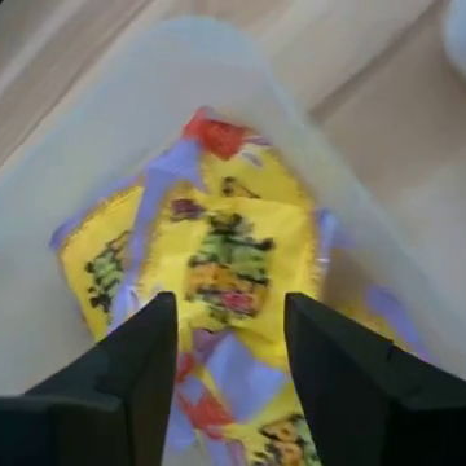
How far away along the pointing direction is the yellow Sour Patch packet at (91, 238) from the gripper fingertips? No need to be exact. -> I'd say 3 in.
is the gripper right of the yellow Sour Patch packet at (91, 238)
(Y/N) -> Y
